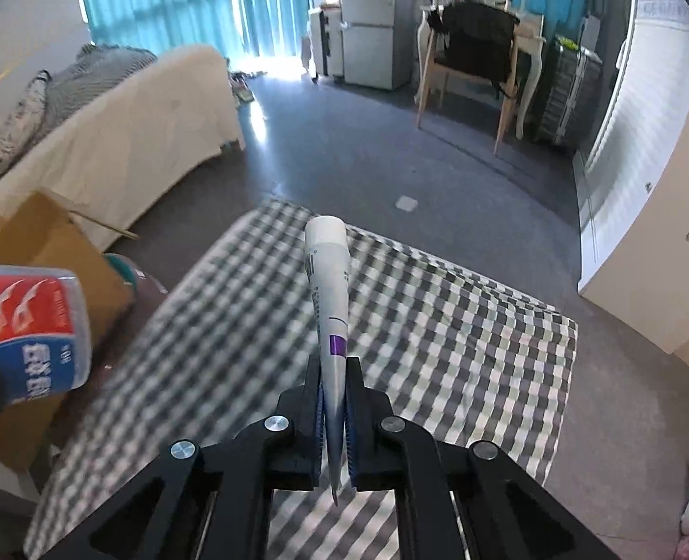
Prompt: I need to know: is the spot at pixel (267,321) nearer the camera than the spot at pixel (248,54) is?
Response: yes

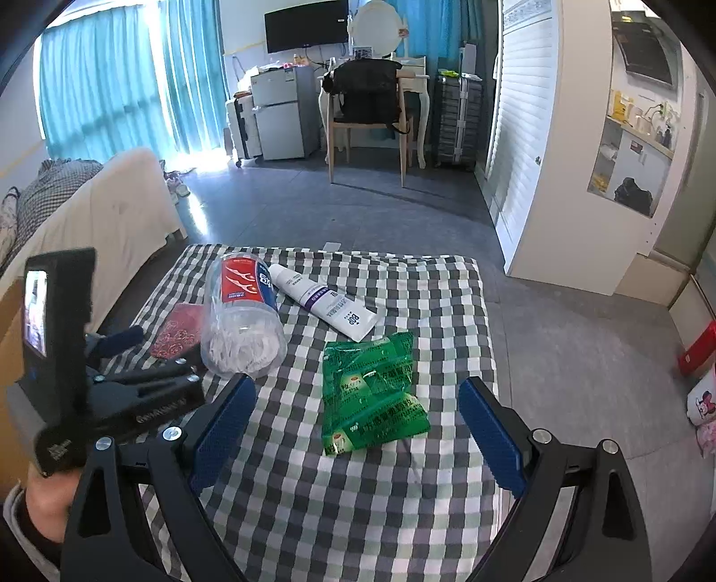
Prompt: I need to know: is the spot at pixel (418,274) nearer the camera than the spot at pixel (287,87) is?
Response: yes

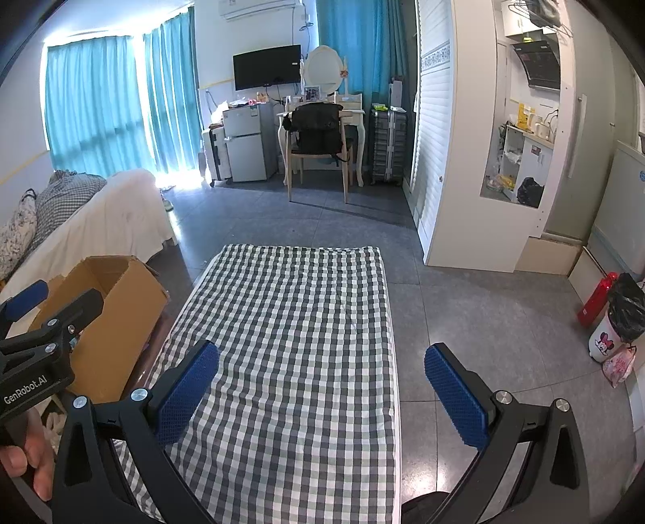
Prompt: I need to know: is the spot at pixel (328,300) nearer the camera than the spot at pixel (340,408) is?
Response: no

